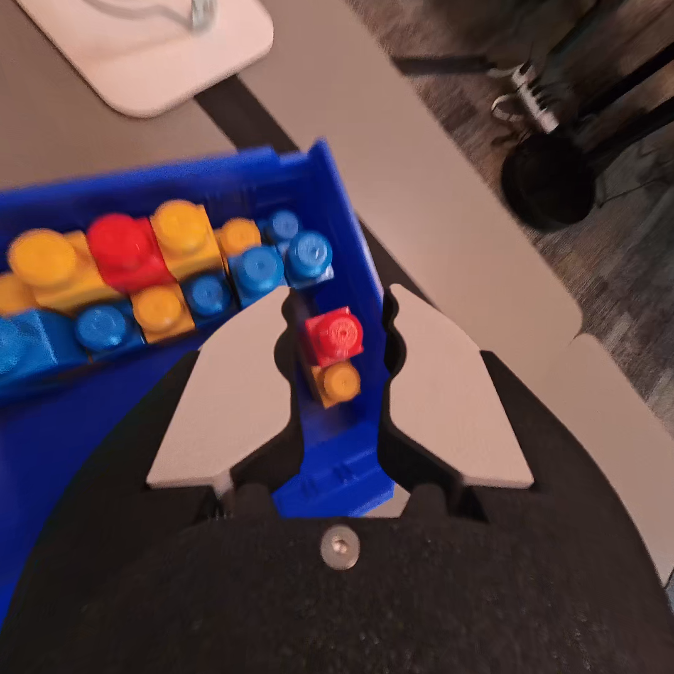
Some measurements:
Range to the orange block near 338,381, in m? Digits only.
0.233
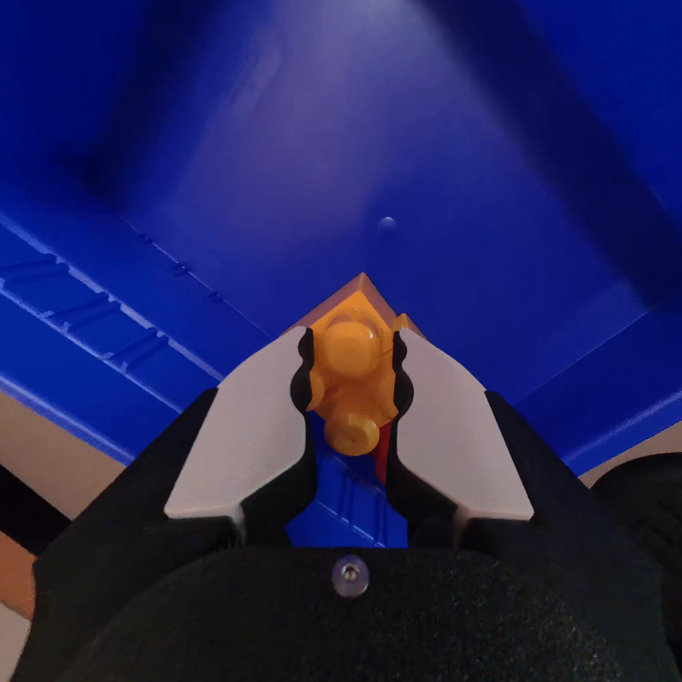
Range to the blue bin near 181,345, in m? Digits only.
0.150
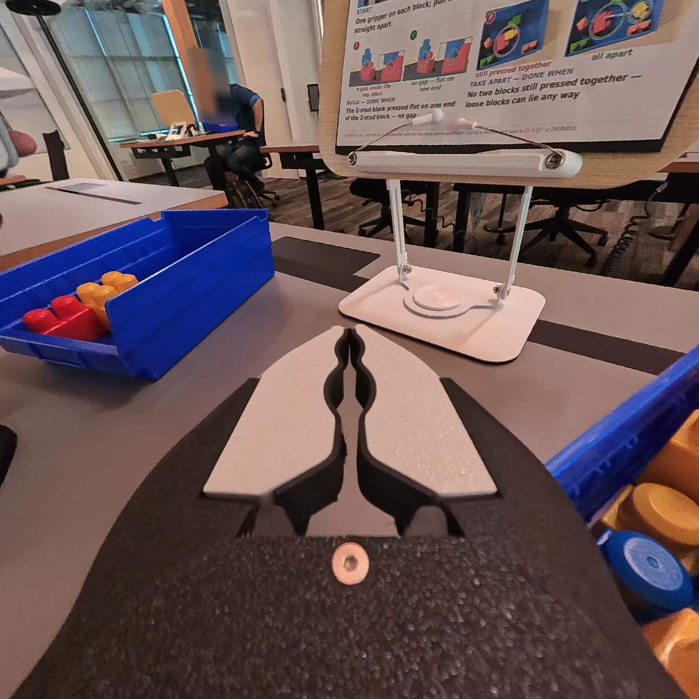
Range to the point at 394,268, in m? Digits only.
0.484
